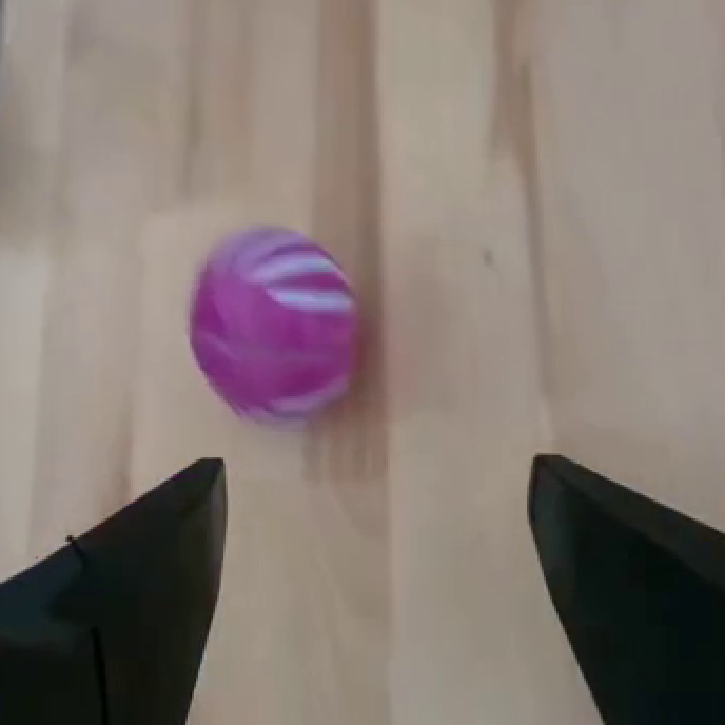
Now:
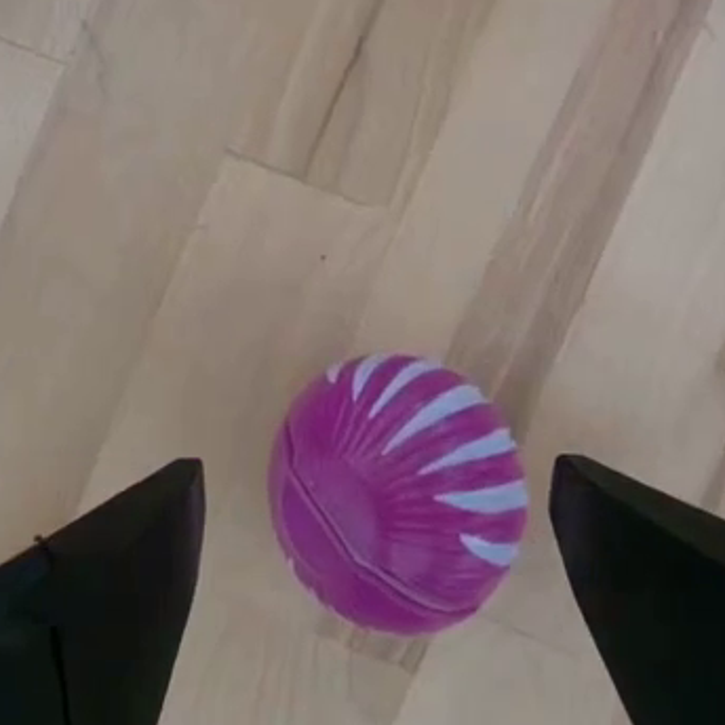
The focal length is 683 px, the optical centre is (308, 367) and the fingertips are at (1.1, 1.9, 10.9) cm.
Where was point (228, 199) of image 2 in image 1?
[155, 239]
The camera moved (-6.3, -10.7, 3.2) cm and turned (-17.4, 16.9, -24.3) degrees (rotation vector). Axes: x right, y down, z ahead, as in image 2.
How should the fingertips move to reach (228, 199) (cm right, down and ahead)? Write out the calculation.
Same point in image 1: (155, 239)
Lens distortion: small
Corrected for the turn = (155, 239) rotated by (17.4, -16.9, 24.3) degrees = (27, -139)
Parallax in y = -139 - 199 = -338 px
Pixels from centre = -139 - 367 = -506 px
Depth = (focal length * move down - pixels from centre * move ahead) / parallax = (683 * (-10.7) - (-506) * 3.2) / (-338) = (-7308.1 - (-1619.2)) / (-338) = -5688.9 / (-338) = 16.8 cm
Right of the camera = (x - centre x) * depth / focal length = (228 - 308) * 16.8 / 683 = -2.0 cm
Down from the camera = (y - centre y) * depth / focal length = (199 - 367) * 16.8 / 683 = -4.1 cm
Offset = (right, down, depth) - fingertips = (-2.0, -4.1, 16.8) - (1.1, 1.9, 10.9) = (-3.1, -6.0, 5.9) cm
Between the fingers? no
